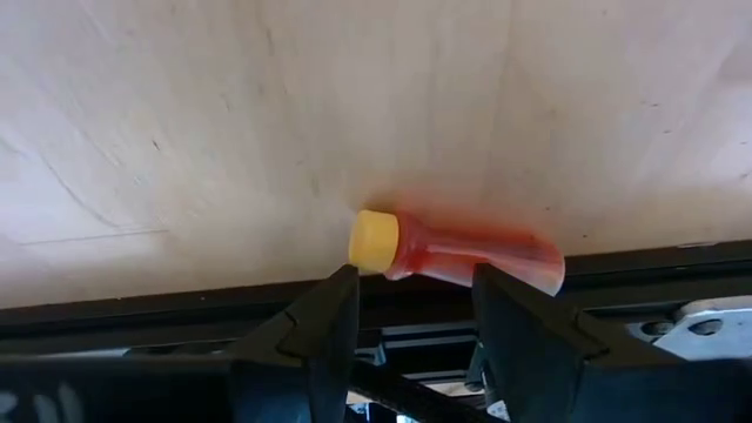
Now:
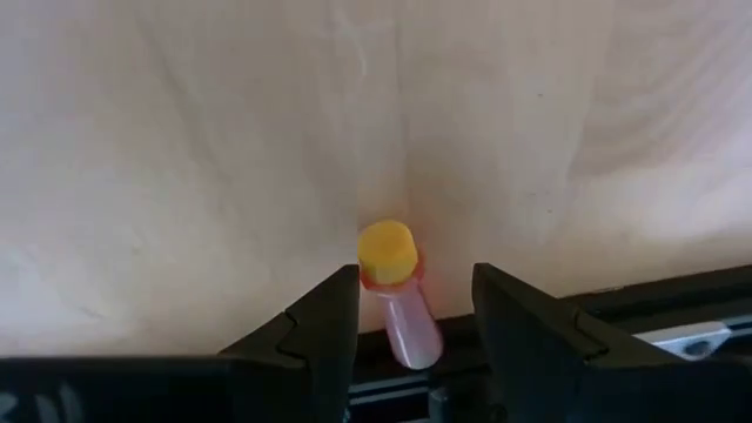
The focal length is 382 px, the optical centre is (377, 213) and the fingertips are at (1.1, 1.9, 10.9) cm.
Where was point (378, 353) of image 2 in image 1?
[429, 294]
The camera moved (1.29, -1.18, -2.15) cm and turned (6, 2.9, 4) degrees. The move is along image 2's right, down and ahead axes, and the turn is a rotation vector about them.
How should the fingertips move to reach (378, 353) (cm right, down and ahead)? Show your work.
Same point in image 1: (429, 294)
Lens distortion: small
Corrected for the turn = (429, 294) rotated by (-6, -2.9, -4) degrees = (418, 333)
Disparity in x = 418 - 378 = 40 px
Pixels from centre = 418 - 377 = 41 px
Depth = (focal length * move right - pixels from centre * move ahead) / disparity = (382 * 1.29 - 41 * (-2.15)) / 40 = (492.78 - (-88.15)) / 40 = 580.93 / 40 = 14.5 cm
Right of the camera = (x - centre x) * depth / focal length = (378 - 377) * 14.5 / 382 = 0.0 cm
Down from the camera = (y - centre y) * depth / focal length = (353 - 213) * 14.5 / 382 = 5.3 cm
From the fingertips = (right, down, depth) - fingertips = (0.0, 5.3, 14.5) - (1.1, 1.9, 10.9) = (-1.1, 3.4, 3.6) cm
Between the fingers? no
